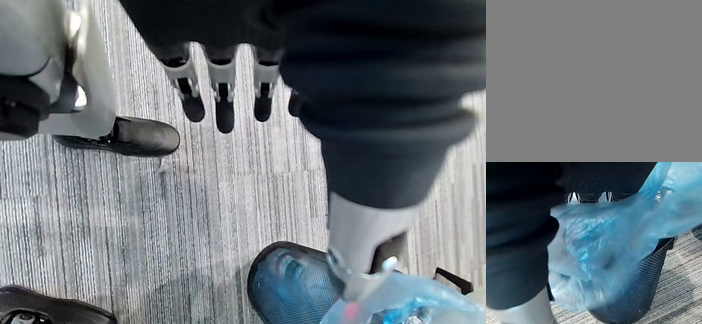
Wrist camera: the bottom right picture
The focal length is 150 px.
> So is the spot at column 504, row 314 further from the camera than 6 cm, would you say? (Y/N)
Y.
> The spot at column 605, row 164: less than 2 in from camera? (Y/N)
N.
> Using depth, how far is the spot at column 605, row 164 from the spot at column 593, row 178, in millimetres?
14
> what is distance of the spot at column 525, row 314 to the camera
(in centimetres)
9.7
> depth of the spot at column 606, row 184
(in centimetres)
8.1
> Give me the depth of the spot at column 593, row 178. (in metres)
0.073
